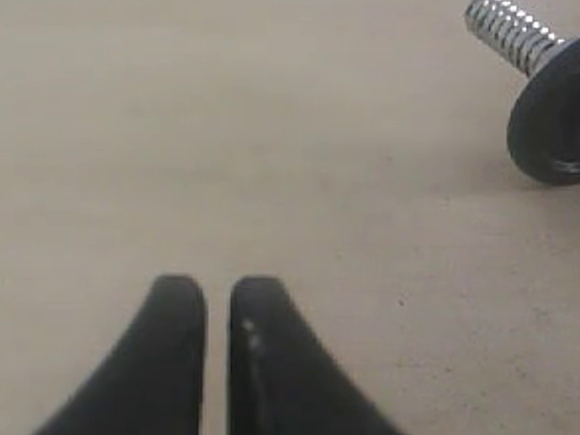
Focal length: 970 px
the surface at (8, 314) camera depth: 38.8 centimeters
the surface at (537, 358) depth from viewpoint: 38.1 centimeters
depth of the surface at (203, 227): 43.5 centimeters
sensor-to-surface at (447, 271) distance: 41.9 centimeters
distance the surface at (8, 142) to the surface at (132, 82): 8.3 centimeters
